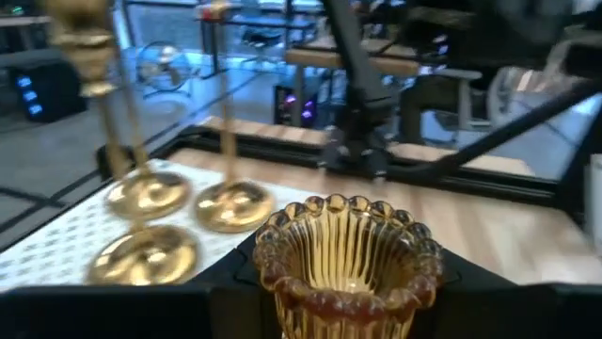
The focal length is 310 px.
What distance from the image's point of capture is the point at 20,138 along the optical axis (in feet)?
8.290

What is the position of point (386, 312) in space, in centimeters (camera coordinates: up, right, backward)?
(-3.0, 1.8, -6.6)

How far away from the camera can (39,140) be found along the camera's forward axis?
2516mm

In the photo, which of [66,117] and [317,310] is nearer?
[317,310]

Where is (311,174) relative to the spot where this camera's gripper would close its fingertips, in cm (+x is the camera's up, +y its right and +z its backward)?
(1.5, 0.7, -50.7)

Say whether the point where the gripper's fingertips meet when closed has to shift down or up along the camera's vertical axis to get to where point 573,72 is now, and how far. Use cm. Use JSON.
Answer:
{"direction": "up", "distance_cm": 11.0}

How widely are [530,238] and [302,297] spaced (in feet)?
1.805

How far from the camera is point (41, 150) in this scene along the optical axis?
2.378 meters

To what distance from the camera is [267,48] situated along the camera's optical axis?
405.7 centimetres

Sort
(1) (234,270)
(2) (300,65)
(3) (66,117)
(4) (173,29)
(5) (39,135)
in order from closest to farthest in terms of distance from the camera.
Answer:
(1) (234,270) → (2) (300,65) → (5) (39,135) → (3) (66,117) → (4) (173,29)

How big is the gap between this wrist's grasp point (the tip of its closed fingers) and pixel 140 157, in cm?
21.2

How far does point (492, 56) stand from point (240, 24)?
4018 millimetres

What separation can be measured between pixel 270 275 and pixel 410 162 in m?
0.608

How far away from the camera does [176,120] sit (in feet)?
9.623

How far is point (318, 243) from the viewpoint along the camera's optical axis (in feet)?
0.327

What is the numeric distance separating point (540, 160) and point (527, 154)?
110mm

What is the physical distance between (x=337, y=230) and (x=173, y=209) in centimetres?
20.0

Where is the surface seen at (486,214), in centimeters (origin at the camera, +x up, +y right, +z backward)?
(-7.2, 32.1, -52.8)

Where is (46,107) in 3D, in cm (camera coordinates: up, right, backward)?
(59.9, -236.9, -278.1)

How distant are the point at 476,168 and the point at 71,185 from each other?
2326 millimetres

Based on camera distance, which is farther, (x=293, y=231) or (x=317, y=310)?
(x=293, y=231)

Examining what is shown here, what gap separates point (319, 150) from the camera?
0.657 m

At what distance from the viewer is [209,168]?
606 millimetres

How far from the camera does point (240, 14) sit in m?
3.754

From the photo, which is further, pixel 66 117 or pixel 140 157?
pixel 66 117

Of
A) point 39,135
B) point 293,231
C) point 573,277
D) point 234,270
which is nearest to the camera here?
point 234,270

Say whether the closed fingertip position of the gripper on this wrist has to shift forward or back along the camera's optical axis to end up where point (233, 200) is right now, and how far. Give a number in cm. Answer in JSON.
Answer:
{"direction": "forward", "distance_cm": 15.2}
